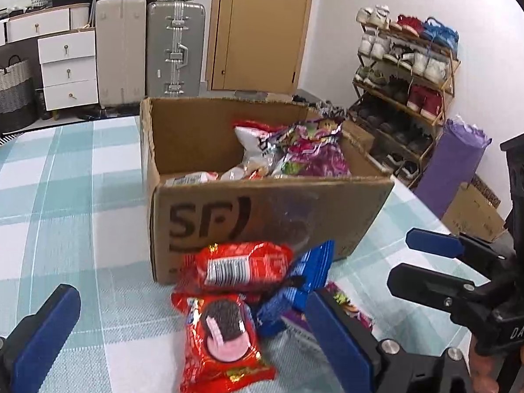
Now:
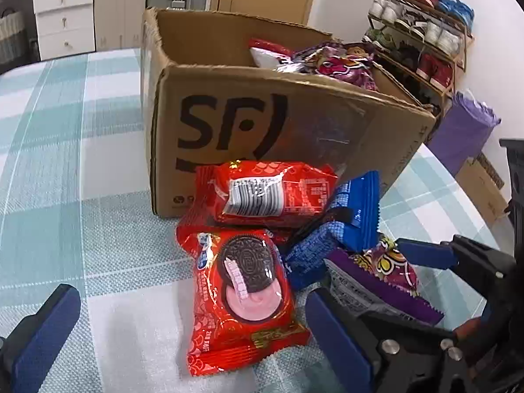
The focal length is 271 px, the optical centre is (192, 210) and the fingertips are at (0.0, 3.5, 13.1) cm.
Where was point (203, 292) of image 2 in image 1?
[191, 341]
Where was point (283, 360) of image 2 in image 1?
[255, 391]
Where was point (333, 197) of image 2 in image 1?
[293, 265]
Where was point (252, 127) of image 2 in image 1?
[224, 220]
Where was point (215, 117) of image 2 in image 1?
[195, 216]
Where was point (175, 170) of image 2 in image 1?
[169, 252]
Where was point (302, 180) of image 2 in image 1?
[266, 256]
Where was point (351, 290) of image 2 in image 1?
[304, 338]
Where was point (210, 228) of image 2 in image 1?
[196, 294]
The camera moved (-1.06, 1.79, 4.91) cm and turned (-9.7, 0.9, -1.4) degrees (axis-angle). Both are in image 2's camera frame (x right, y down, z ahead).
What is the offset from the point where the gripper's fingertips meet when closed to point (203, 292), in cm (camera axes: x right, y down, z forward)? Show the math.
Match in image 1: (191, 341)
Lens distortion: large, but it has little effect on this depth
With the camera's turn undone = (191, 341) rotated by (9.7, -0.9, 1.4) degrees = (184, 288)
Parallax in x = 184 - 203 = -19 px
Pixels from centre = 184 - 192 = -8 px
Depth = (focal length * move right - pixels from centre * move ahead) / parallax = (271 * (-1.06) - (-8) * 4.91) / (-19) = (-287.26 - (-39.28)) / (-19) = -247.98 / (-19) = 13.1 cm
Right of the camera ~ 0.6 cm
Down from the camera ~ 4.1 cm
From the fingertips = (right, down, depth) - fingertips = (0.6, 4.1, 13.1) - (0.0, 3.5, 13.1) = (0.6, 0.6, 0.0) cm
Between the fingers? yes
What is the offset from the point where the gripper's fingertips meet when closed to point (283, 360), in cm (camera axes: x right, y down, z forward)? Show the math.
Match in image 1: (255, 391)
Lens distortion: large, but it has little effect on this depth
With the camera's turn undone = (255, 391) rotated by (9.7, -0.9, 1.4) degrees = (242, 332)
Parallax in x = 242 - 283 = -41 px
Pixels from centre = 242 - 192 = 50 px
Depth = (focal length * move right - pixels from centre * move ahead) / parallax = (271 * (-1.06) - 50 * 4.91) / (-41) = (-287.26 - 245.5) / (-41) = -532.76 / (-41) = 13.0 cm
Right of the camera ~ 5.2 cm
Down from the camera ~ 8.6 cm
From the fingertips = (right, down, depth) - fingertips = (5.2, 8.6, 13.0) - (0.0, 3.5, 13.1) = (5.2, 5.1, -0.1) cm
Between the fingers? no
